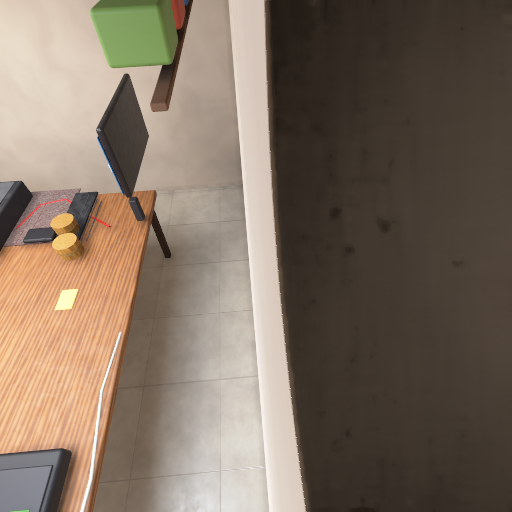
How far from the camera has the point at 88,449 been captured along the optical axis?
133.5cm

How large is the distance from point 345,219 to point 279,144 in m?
0.428

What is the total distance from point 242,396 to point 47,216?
6.404ft

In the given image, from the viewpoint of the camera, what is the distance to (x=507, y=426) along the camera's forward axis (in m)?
0.103

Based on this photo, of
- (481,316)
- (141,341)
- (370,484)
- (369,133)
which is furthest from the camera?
(141,341)

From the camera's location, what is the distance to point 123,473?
1888 millimetres

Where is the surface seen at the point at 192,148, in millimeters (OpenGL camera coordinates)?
(-674, 1141, -3259)

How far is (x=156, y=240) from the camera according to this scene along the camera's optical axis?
3.135m

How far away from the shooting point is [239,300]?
8.694 feet

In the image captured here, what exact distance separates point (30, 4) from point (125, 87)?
1039mm

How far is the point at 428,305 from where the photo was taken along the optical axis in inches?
5.64

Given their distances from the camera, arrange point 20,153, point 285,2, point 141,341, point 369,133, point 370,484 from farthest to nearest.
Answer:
point 20,153 → point 141,341 → point 285,2 → point 370,484 → point 369,133

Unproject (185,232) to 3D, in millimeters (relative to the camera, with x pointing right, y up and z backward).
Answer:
(-734, 244, -3195)

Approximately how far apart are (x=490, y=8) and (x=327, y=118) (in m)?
0.190

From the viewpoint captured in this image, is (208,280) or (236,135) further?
(236,135)

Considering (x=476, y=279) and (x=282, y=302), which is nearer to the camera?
(x=476, y=279)

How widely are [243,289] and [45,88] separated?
2.491 meters

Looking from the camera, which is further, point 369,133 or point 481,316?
point 369,133

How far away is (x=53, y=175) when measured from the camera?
3.379 meters

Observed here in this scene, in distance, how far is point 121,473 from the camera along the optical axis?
1889 mm

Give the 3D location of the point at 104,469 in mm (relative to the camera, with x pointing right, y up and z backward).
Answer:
(-940, -1324, -1905)

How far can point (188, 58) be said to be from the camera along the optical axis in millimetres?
2619

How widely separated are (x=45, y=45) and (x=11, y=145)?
1137mm
